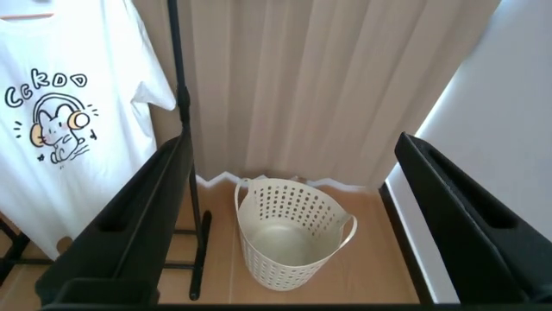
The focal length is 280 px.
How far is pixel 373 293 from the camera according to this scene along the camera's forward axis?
3.515 ft

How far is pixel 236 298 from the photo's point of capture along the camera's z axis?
101.9 cm

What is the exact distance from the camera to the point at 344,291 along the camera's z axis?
1.063m

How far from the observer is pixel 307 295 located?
103.5 cm

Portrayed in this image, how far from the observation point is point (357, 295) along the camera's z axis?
1.056 metres

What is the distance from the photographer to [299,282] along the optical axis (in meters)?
1.003

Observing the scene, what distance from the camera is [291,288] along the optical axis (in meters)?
1.044
